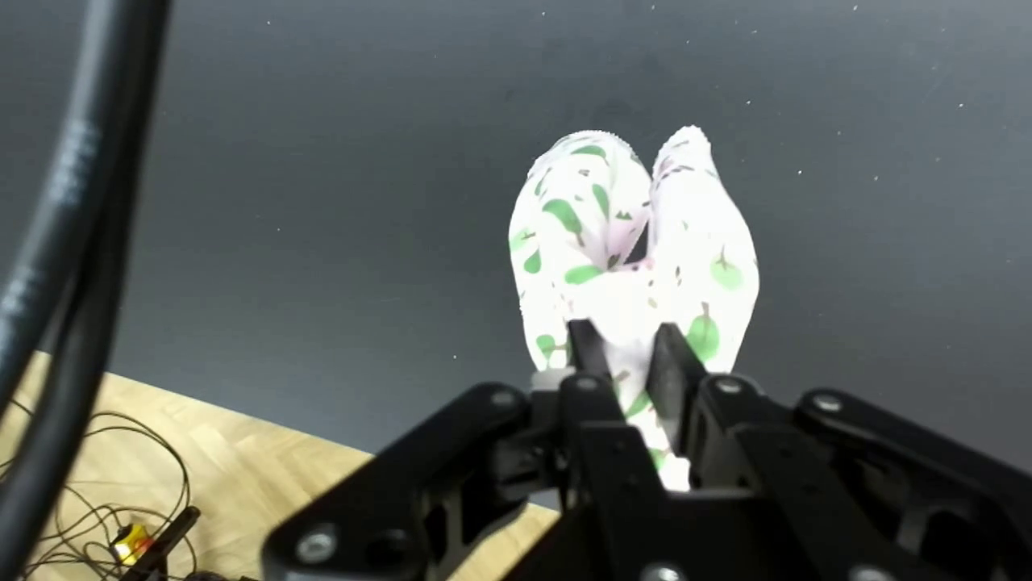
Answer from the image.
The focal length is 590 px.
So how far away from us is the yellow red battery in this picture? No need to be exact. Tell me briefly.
1.79 meters or so.
